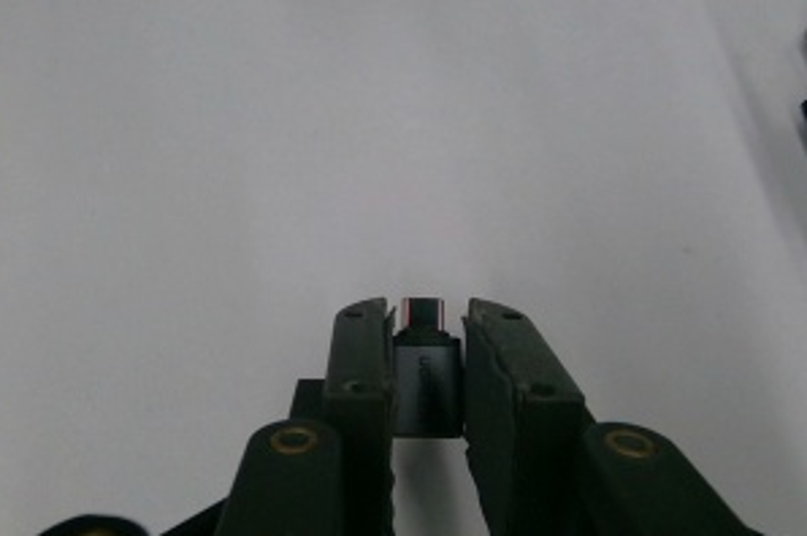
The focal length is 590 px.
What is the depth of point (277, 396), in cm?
13.0
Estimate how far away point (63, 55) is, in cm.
16.3
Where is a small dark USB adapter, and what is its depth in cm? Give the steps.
Pixel: (426, 350)
Edge pixels: (427, 299), (427, 437)
Size in pixels = 437 - 299 = 138 px
Actual size ≈ 2.1 cm
Depth = focal length · actual size / size in pixels = 590 · 2.1 / 138 = 9.0 cm
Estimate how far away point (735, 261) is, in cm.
13.4
